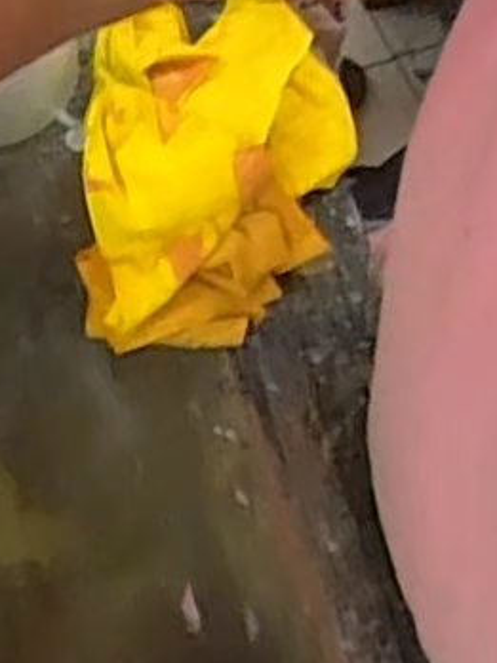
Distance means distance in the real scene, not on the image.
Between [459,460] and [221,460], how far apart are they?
15.7 centimetres

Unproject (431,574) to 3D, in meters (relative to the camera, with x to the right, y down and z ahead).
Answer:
(0.068, 0.089, 0.442)

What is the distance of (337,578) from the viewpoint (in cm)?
49.1

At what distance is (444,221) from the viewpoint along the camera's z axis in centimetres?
34.6

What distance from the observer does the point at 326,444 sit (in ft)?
1.68

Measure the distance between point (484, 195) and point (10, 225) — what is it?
0.909 ft

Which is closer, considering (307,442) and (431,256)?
(431,256)

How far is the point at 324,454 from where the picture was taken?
0.51m

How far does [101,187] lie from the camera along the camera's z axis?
1.655ft

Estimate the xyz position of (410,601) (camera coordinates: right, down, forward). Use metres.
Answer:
(0.065, 0.106, 0.479)

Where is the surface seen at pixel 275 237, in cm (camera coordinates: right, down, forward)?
(1.2, -4.3, 51.9)

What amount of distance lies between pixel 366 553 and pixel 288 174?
174mm

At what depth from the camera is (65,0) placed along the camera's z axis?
0.990ft

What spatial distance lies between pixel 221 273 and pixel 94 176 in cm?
7.3

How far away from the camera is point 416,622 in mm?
481

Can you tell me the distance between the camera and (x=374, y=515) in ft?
1.63

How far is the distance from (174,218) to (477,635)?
20.9 centimetres

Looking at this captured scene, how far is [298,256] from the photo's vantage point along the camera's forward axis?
52.8cm

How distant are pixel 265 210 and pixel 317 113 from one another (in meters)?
0.07

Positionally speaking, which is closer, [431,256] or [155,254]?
[431,256]
